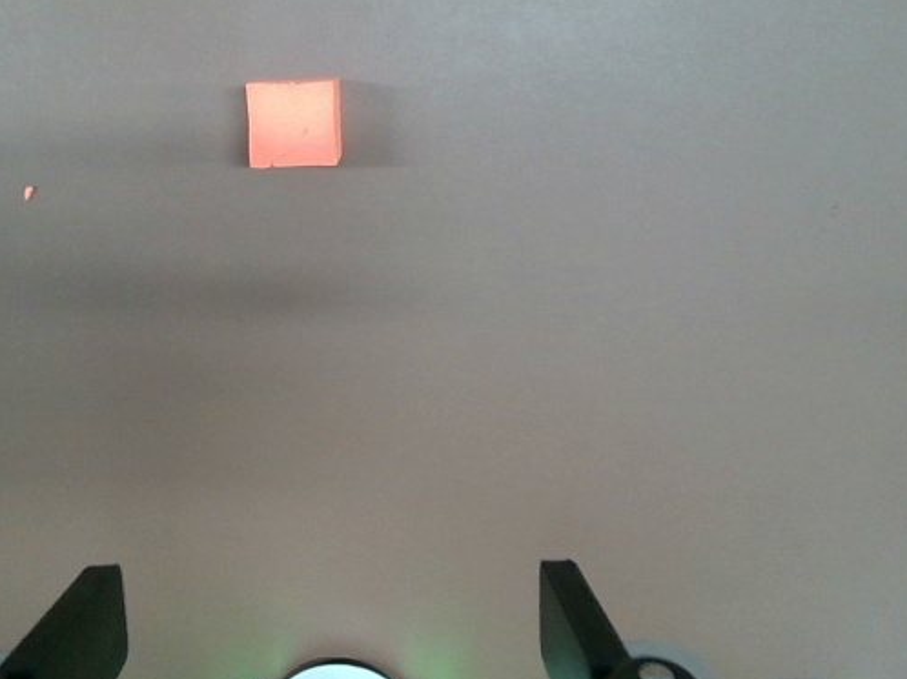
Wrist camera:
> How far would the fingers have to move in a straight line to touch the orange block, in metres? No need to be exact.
0.40
